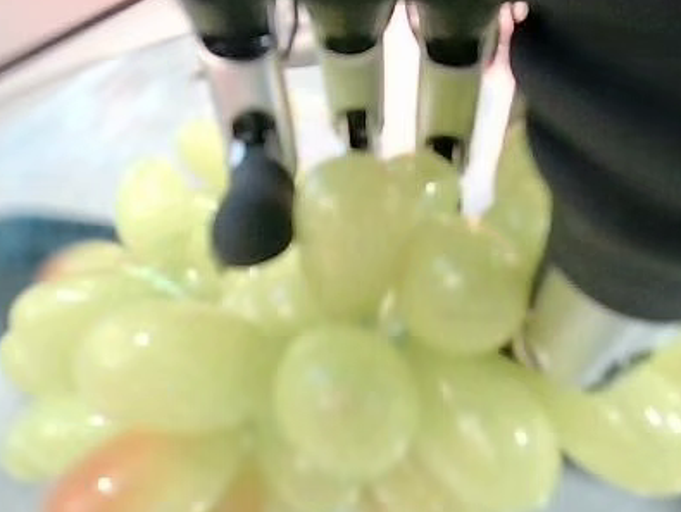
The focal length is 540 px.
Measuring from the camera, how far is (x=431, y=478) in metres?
0.10

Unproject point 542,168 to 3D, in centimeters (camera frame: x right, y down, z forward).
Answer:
(2.3, -1.0, 5.8)

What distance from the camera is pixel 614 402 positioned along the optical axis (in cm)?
9.5

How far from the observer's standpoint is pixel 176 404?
0.303 feet

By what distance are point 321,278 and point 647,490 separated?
75 mm

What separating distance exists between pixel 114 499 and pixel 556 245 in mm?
83

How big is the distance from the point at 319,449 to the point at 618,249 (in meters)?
0.06

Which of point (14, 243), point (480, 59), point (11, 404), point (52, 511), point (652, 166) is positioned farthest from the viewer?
point (14, 243)

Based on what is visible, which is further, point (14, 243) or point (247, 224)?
point (14, 243)

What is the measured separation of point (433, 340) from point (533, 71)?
5.3cm

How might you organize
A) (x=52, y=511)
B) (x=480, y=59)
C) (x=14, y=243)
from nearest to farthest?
1. (x=52, y=511)
2. (x=480, y=59)
3. (x=14, y=243)

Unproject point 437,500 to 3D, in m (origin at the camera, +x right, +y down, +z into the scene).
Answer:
(0.019, 0.049, 0.102)

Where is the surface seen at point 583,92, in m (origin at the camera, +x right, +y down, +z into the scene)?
(0.023, -0.016, 0.050)

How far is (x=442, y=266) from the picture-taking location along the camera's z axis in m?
0.09

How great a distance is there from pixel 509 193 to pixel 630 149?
0.06 metres

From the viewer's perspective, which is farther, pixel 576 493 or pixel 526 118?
pixel 576 493

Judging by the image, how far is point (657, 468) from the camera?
93mm

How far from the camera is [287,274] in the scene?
0.10 metres

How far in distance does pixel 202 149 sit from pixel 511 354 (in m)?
0.13

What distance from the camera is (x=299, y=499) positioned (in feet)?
0.37

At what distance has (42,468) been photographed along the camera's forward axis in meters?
0.11

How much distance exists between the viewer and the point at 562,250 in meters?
0.07

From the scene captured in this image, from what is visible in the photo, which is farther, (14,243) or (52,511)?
(14,243)
